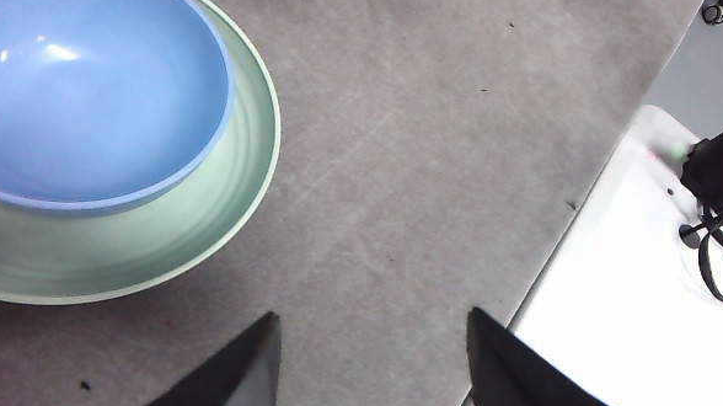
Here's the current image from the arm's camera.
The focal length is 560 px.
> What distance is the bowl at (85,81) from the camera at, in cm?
28.5
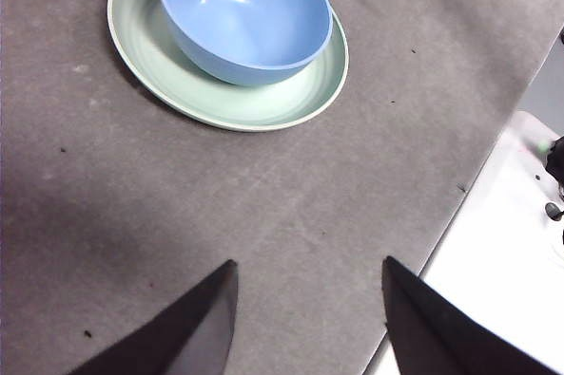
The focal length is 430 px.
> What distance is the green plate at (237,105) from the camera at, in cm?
35.7
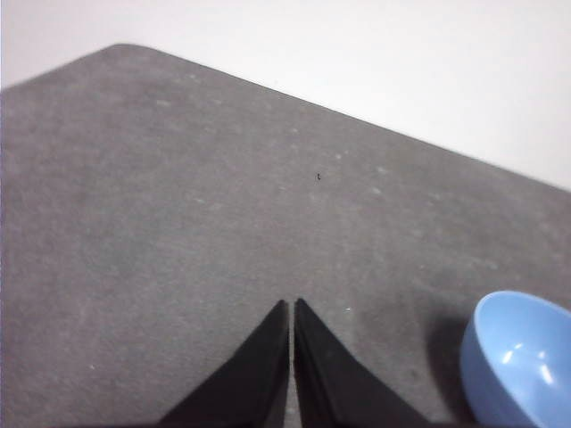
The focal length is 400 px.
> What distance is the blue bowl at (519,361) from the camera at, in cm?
30.2
